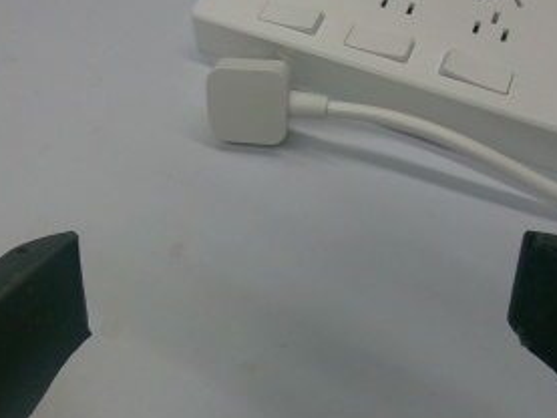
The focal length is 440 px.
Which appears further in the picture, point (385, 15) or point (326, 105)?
point (385, 15)

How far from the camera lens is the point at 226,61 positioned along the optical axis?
0.190 m

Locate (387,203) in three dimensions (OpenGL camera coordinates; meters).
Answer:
(0.048, 0.002, -0.197)

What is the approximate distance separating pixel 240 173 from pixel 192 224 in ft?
0.108

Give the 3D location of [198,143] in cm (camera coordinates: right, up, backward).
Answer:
(-3.9, 3.2, -21.1)

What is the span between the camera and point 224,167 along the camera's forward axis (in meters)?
0.205

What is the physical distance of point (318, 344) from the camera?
171 millimetres

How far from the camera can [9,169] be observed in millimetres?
206

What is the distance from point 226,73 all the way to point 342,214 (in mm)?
78

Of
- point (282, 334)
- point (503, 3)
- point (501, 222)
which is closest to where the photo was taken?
point (282, 334)

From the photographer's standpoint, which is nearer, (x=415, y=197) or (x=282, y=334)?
(x=282, y=334)

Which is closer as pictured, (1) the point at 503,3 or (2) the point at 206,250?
(2) the point at 206,250

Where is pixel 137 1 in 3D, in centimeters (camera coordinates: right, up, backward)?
(-8.3, 12.3, -25.6)

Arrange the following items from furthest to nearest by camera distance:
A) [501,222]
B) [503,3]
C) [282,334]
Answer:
1. [503,3]
2. [501,222]
3. [282,334]

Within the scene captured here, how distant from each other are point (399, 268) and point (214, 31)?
0.145 m

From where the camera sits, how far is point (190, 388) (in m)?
0.164

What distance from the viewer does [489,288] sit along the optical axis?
180 mm

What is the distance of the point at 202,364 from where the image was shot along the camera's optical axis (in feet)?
0.549

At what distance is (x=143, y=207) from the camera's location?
197mm

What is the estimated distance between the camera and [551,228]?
0.191 metres

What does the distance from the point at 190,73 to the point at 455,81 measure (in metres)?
0.130

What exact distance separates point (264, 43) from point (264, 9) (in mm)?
19

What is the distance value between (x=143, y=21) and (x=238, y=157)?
0.360ft
